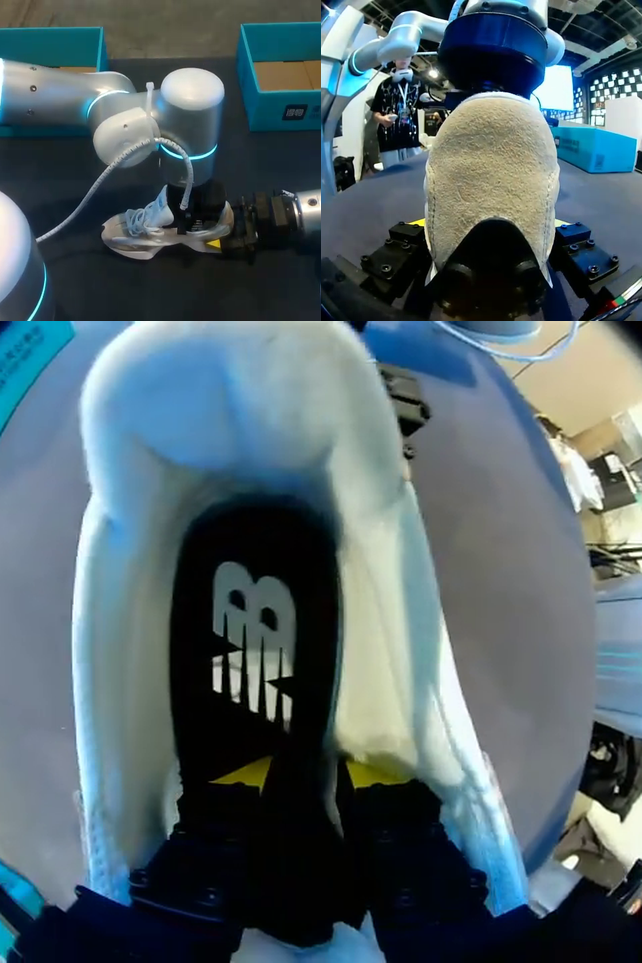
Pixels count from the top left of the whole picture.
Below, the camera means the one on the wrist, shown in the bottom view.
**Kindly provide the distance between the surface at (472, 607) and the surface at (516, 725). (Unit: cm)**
Looks like 9.4 centimetres.

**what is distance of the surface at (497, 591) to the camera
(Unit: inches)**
Maybe 6.2 inches.

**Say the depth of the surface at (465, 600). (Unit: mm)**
Close to 153 millimetres.

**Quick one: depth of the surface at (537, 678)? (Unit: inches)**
About 6.5 inches.

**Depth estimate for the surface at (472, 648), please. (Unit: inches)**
About 6.1 inches from the camera.

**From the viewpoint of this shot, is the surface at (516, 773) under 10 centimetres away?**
No

